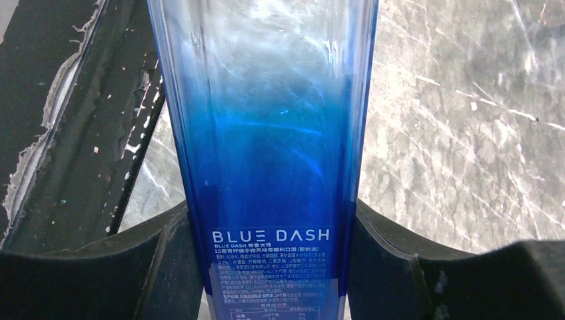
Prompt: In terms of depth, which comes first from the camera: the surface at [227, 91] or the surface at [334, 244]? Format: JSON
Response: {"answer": "surface at [227, 91]"}

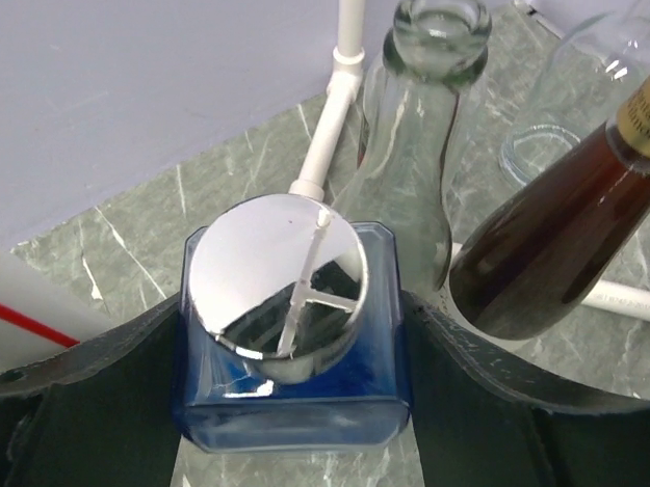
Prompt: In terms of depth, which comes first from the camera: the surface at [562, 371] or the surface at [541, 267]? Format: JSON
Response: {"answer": "surface at [541, 267]"}

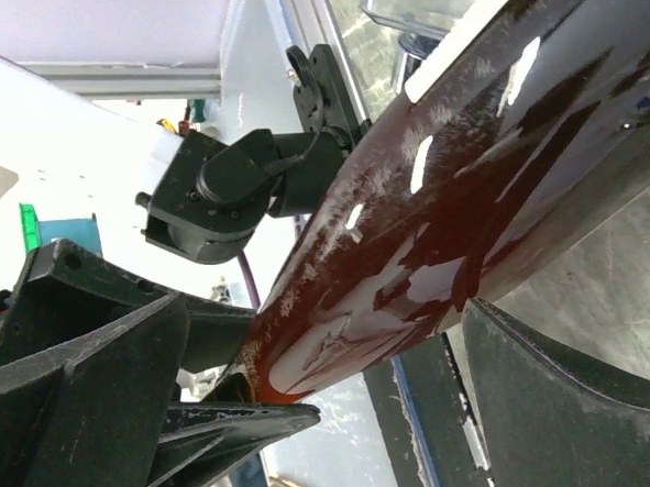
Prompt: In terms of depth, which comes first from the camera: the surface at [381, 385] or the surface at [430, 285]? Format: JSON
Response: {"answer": "surface at [430, 285]"}

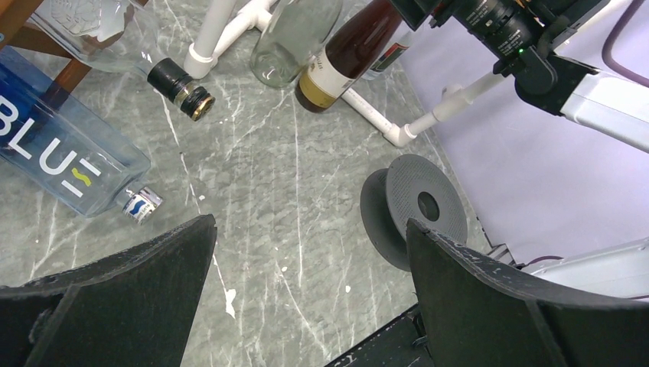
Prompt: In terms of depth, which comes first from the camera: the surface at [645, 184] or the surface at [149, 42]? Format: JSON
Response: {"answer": "surface at [149, 42]"}

